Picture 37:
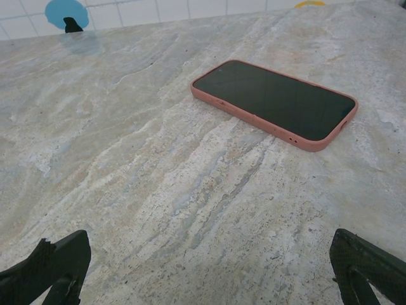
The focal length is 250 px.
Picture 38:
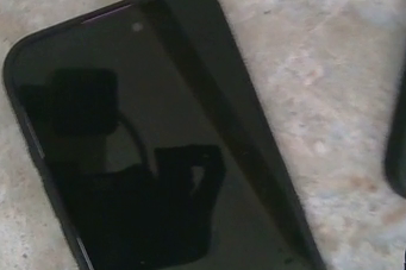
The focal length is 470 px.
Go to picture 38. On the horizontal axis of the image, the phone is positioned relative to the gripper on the left.
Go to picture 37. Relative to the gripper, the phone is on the right.
